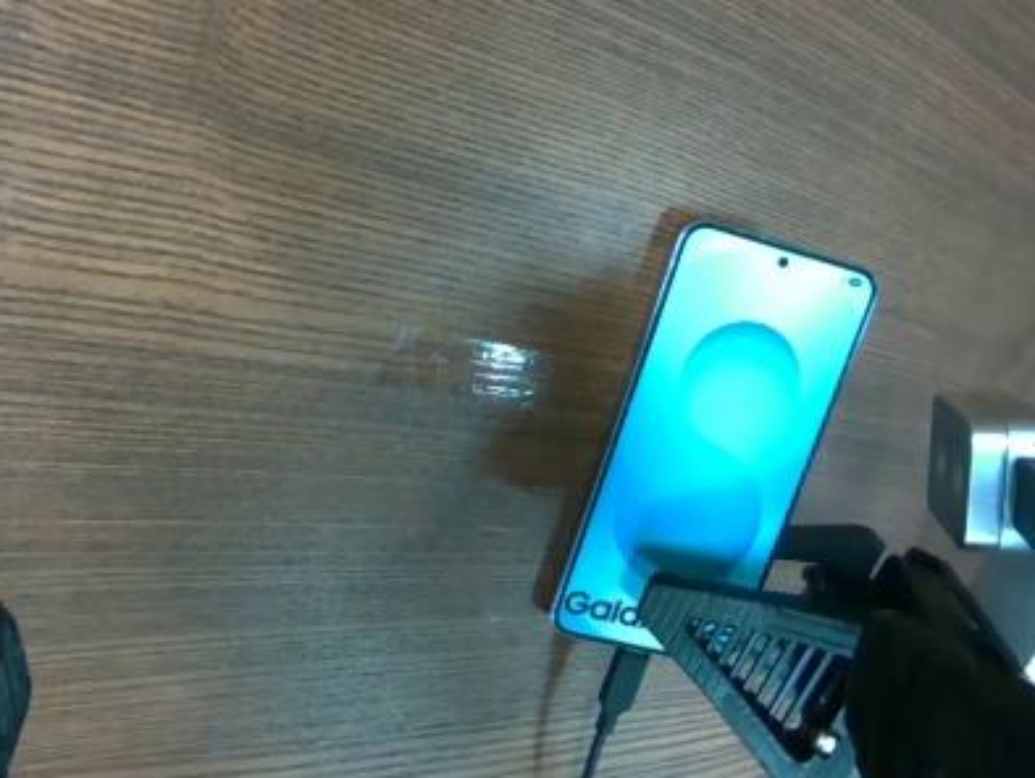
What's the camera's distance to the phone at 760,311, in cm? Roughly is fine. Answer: 28 cm, roughly.
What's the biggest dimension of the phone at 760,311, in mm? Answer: Best guess, 145 mm.
